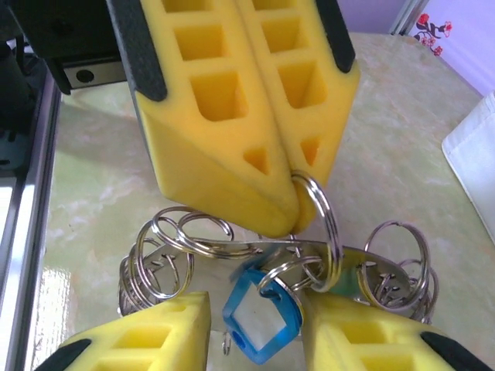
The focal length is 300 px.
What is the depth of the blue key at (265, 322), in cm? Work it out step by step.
Actual span ≈ 2.2 cm
Edge pixels: (233, 290), (287, 344)
Span in pixels = √((287 - 233)² + (344 - 290)²) = 76 px
Distance = focal length · actual span / span in pixels = 300 · 2.2 / 76 = 8.7 cm
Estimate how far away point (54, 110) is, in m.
0.35
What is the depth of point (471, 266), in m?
0.33
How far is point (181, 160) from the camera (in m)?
0.06
